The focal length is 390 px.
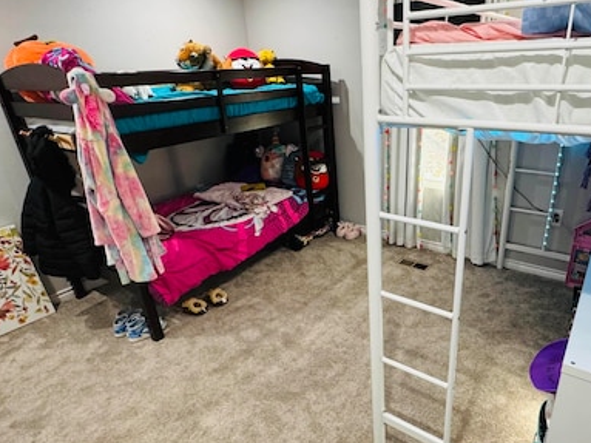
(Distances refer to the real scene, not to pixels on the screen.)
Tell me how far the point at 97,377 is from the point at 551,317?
2742 mm

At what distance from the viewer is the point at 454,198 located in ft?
9.85

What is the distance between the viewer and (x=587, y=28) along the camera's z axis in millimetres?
815

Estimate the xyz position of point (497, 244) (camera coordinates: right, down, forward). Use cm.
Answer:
(165, 19, 286)

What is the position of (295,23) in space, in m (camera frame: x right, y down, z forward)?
(0.06, -1.77, 3.63)

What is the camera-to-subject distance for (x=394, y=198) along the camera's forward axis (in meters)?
3.35

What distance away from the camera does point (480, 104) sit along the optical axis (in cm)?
103

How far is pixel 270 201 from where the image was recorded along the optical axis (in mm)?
3360

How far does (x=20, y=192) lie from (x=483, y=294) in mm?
3268

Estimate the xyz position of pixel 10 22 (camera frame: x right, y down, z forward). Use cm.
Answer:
(-169, -121, 282)

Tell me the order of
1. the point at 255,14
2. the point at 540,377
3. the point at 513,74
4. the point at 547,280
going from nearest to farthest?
the point at 513,74, the point at 540,377, the point at 547,280, the point at 255,14

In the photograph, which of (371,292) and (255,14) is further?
(255,14)

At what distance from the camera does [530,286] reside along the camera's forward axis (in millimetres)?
2560

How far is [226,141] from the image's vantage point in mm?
4119

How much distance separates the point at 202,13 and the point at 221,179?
4.83 ft

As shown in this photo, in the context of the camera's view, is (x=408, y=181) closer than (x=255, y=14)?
Yes

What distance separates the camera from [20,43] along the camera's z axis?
102 inches

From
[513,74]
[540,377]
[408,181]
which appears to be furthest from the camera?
[408,181]

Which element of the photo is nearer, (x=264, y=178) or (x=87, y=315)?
(x=87, y=315)

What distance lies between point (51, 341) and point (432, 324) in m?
2.42

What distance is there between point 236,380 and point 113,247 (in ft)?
3.28

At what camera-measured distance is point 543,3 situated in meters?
0.79

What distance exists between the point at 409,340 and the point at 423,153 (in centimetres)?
163
